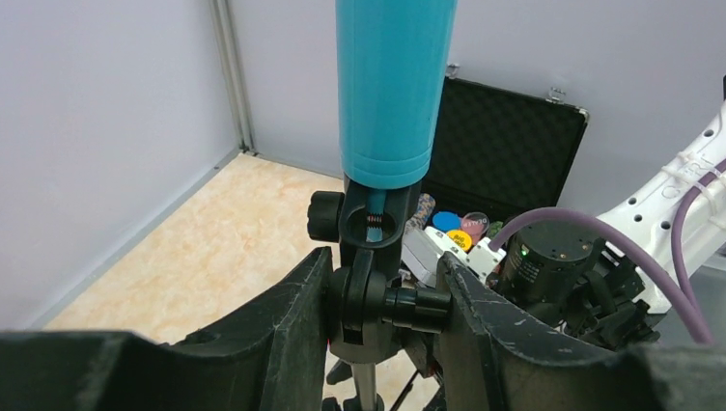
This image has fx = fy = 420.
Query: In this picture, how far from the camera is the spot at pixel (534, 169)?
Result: About 714 mm.
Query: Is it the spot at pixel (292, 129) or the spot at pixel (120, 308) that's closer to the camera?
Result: The spot at pixel (120, 308).
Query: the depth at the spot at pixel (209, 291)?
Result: About 663 mm.
